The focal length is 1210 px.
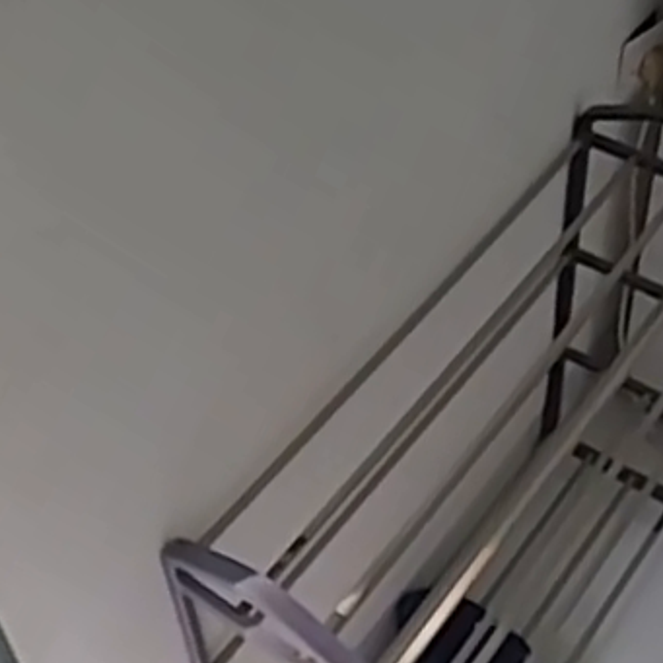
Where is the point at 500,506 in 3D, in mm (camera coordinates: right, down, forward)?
(209, 214, 1518)

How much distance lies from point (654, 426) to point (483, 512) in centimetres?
24.0

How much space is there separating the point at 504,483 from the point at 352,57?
1.919 ft

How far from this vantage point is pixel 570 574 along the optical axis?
1517 mm

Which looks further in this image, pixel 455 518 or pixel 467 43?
pixel 455 518

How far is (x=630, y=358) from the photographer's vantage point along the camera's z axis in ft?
4.435

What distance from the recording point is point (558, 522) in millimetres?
1541

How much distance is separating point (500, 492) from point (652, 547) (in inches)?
7.77

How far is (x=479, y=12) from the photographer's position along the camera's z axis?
1294 mm

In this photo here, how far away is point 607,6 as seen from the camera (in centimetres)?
119.2

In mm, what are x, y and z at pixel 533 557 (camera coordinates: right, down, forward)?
(251, 277, 1529)

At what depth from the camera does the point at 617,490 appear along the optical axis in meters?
1.544

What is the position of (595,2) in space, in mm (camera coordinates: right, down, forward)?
(267, -331, 1191)

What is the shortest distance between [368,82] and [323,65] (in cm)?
6.3

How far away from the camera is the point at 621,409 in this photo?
151.1 centimetres

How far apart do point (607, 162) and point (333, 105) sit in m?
0.411

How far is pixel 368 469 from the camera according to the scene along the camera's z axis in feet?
3.307

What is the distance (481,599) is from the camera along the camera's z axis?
150.5cm

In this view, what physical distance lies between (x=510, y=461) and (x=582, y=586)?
18.6 centimetres
